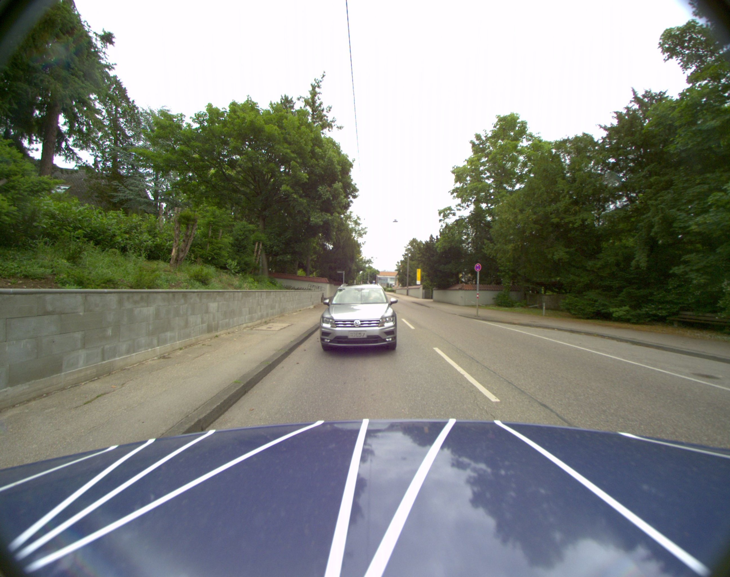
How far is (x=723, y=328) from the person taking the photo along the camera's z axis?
906cm

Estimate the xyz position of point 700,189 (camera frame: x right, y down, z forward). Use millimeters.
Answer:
(11428, -3482, 8781)

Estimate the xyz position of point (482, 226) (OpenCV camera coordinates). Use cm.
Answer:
(1159, -651, 2563)

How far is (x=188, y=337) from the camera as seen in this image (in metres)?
5.61

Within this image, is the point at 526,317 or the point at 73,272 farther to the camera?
the point at 526,317

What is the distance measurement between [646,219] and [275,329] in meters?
14.1

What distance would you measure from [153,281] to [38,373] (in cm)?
351

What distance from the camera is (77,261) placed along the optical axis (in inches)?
219

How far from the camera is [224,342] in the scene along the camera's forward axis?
676 centimetres

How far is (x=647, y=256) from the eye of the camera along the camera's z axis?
10109 millimetres

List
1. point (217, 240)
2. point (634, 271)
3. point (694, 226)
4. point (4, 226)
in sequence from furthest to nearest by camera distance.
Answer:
point (634, 271), point (217, 240), point (694, 226), point (4, 226)

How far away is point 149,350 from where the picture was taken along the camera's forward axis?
4.62 meters

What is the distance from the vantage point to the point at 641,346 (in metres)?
7.67

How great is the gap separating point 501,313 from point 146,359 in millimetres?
18364

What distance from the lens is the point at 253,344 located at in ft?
21.7

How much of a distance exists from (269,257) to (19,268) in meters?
15.1

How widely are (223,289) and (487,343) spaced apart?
8635mm

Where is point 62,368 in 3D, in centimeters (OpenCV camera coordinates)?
(-390, 98, 329)

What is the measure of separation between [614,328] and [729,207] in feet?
20.7

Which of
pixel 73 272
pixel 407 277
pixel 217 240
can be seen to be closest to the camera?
pixel 73 272

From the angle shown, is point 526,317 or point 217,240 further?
point 526,317

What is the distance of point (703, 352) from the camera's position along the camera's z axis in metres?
6.95

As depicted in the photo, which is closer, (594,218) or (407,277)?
(594,218)
